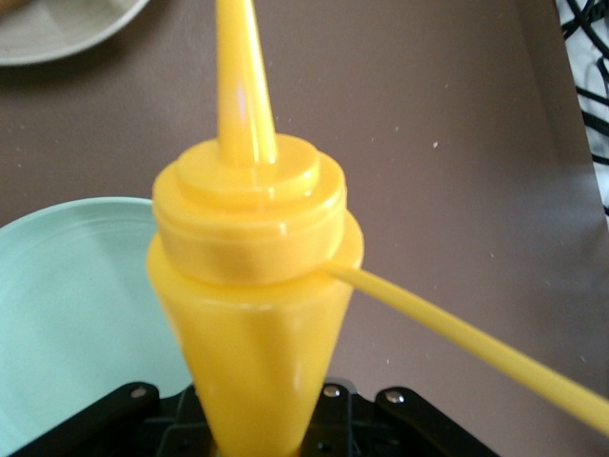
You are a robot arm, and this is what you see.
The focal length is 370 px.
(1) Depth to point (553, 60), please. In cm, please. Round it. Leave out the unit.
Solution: 31
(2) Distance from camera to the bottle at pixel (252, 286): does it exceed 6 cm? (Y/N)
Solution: Y.
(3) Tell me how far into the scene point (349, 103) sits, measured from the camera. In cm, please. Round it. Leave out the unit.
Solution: 26
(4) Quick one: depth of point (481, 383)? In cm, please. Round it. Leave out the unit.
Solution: 33
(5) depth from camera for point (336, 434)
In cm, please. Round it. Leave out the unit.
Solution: 9
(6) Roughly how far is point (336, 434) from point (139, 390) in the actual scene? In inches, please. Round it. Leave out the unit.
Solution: 2
